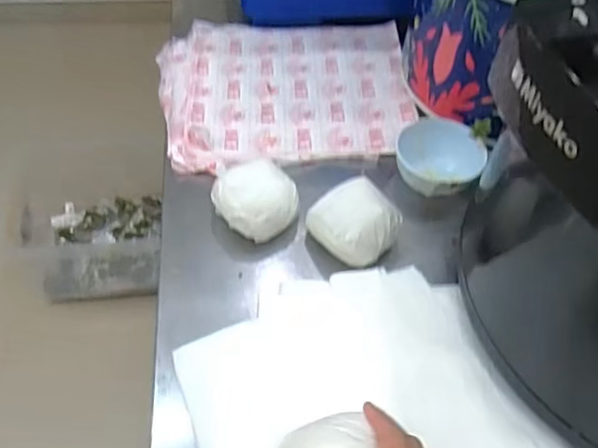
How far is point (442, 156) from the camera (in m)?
0.61
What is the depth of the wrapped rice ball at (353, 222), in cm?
58.1
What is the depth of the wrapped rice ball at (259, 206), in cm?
59.9
